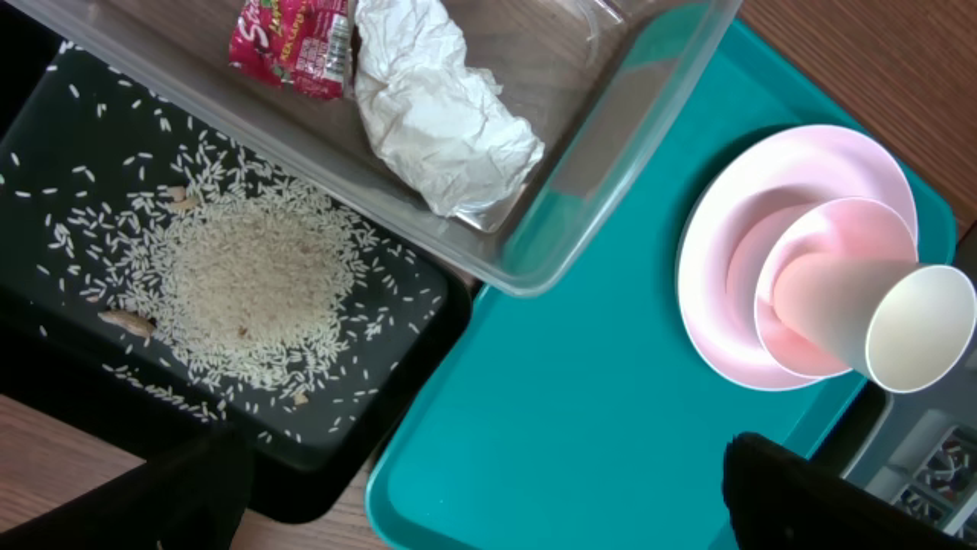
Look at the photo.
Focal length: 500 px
From the gripper's perspective, how far above or below its aim is the white tissue?
(a) down by 0.02 m (b) up by 0.02 m
(b) up by 0.02 m
Looking at this frame, should the TCP go left to align with the smaller pink dish at pixel (852, 228)?
(a) No (b) Yes
(a) No
How far forward must the end effector still travel before its fingertips come level with the red snack wrapper?
(a) 0.12 m (b) 0.21 m
(b) 0.21 m
Is the plate at pixel (819, 162) at a distance of less than 0.47 m from the tips of the gripper fingers?
(a) No (b) Yes
(b) Yes
Relative to the gripper, is the red snack wrapper on the left?
(a) No (b) Yes
(b) Yes
How far ahead of the fingertips is the white tissue, measured along the gripper's pointing direction?
(a) 0.09 m (b) 0.19 m
(b) 0.19 m
How far does the hand have to reach forward to get level with the smaller pink dish at pixel (852, 228)?
(a) 0.15 m (b) 0.24 m (c) 0.10 m (d) 0.39 m
(b) 0.24 m
